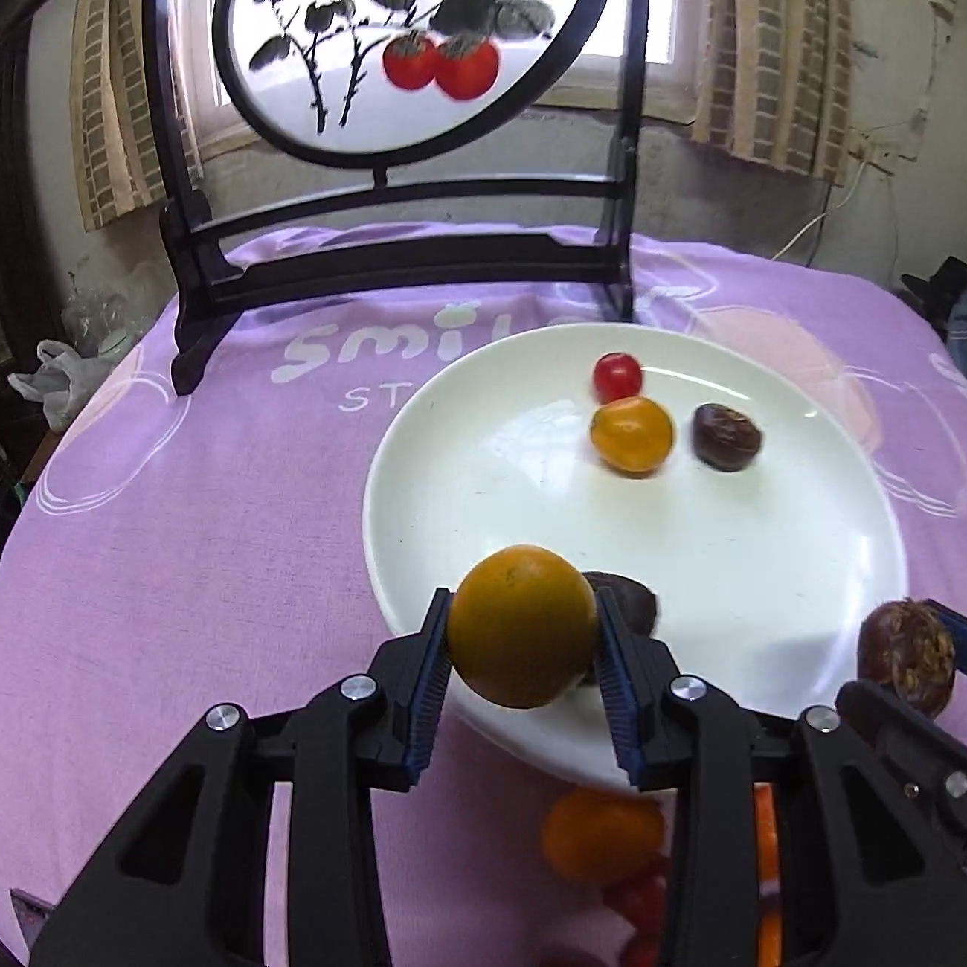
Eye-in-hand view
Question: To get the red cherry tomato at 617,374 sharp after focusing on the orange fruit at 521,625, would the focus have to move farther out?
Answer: yes

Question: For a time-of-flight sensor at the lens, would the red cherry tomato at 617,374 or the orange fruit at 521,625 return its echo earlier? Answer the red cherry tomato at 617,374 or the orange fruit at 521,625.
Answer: the orange fruit

